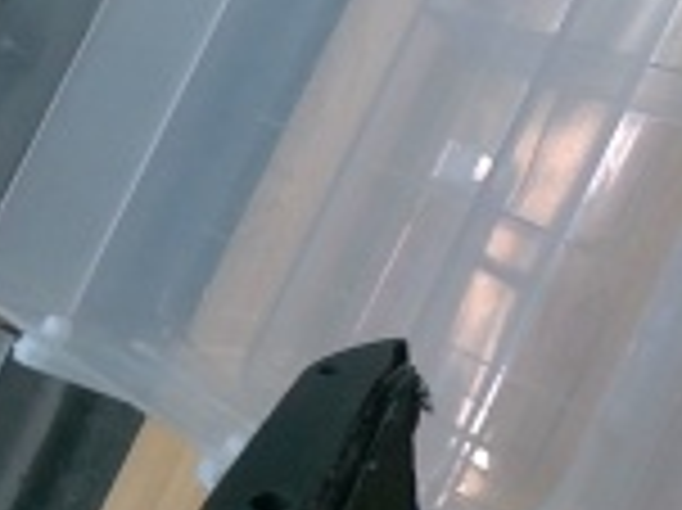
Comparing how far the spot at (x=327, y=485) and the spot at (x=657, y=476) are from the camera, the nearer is the spot at (x=327, y=485).
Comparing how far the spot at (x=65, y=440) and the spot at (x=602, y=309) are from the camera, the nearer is the spot at (x=602, y=309).
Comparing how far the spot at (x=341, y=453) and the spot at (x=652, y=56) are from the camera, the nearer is the spot at (x=341, y=453).
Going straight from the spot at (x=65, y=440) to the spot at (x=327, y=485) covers 145.4 cm.
